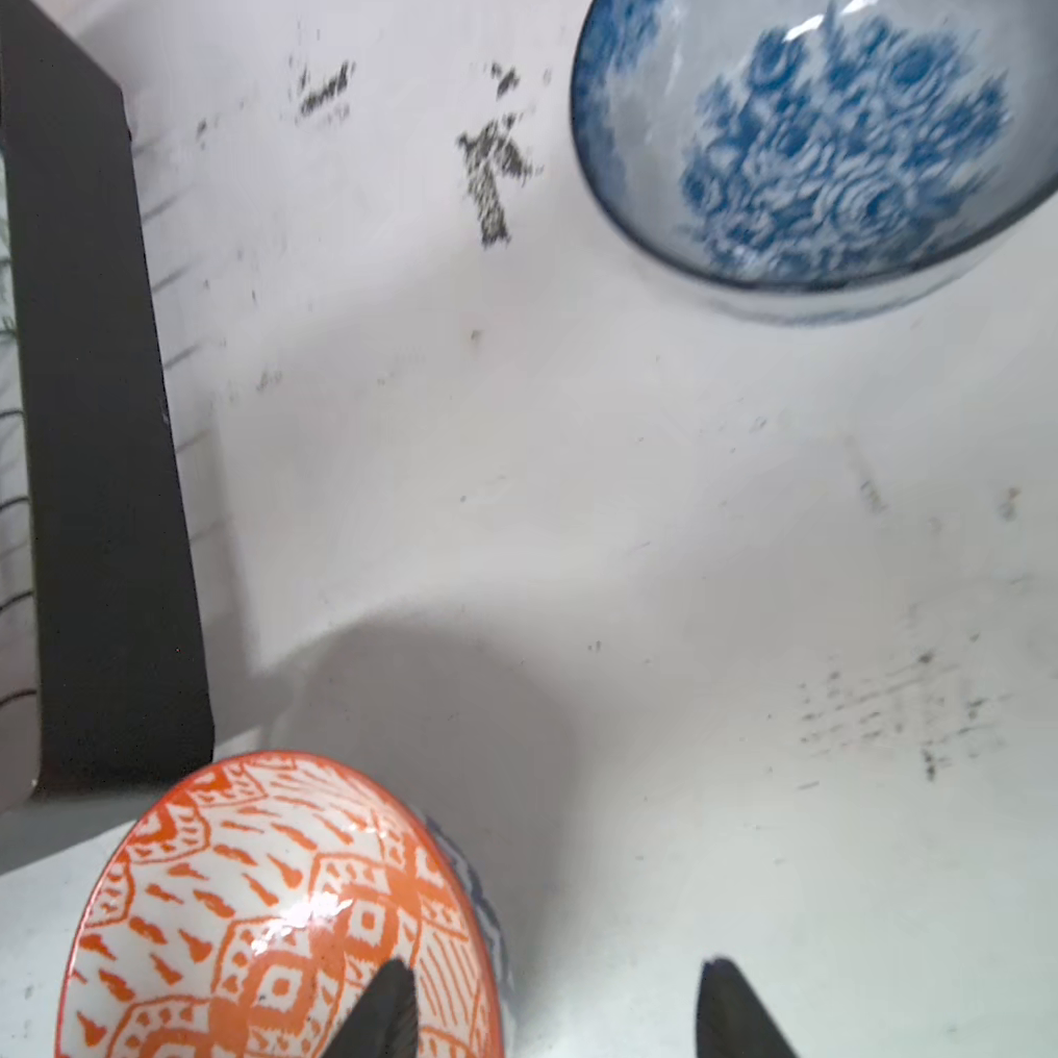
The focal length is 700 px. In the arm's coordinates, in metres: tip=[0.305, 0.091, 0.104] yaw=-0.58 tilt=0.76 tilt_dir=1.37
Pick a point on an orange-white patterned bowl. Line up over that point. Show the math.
Orange-white patterned bowl: at (279, 879)
Going straight down, the gripper lands at: (673, 885)
Gap right in the picture: about -0.110 m
Gap up in the picture: about 0.000 m
Picture right, in the arm's axes = (cos(yaw), sin(yaw)) = (cos(-0.58), sin(-0.58)) = (0.836, -0.548)
Picture up, in the arm's axes = (-sin(yaw), cos(yaw)) = (0.548, 0.836)
Move = gap right * picture right + gap up * picture up = -0.110 * (0.836, -0.548) + 0.000 * (0.548, 0.836) = (-0.092, 0.060) m
Target = tip + move = (0.305, 0.091) + (-0.092, 0.060) = (0.213, 0.151) m
Length of the move = sqrt((-0.092)^2 + 0.060^2) = 0.110 m
Lined up already (within 0.02 m)? 0.110 >= 0.02, so no
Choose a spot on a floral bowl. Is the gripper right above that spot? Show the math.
Floral bowl: at (821, 137)
Going straight down, the gripper lands at: (673, 885)
Gap right in the picture: about 0.053 m
Gap up in the picture: about 0.188 m
Picture right, in the arm's axes = (cos(yaw), sin(yaw)) = (cos(-0.58), sin(-0.58)) = (0.836, -0.548)
Picture up, in the arm's axes = (-sin(yaw), cos(yaw)) = (0.548, 0.836)
Move = gap right * picture right + gap up * picture up = 0.053 * (0.836, -0.548) + 0.188 * (0.548, 0.836) = (0.147, 0.128) m
Target = tip + move = (0.305, 0.091) + (0.147, 0.128) = (0.452, 0.219) m
Length of the move = sqrt(0.147^2 + 0.128^2) = 0.195 m
Lined up (within 0.02 m)? 0.195 >= 0.02, so no
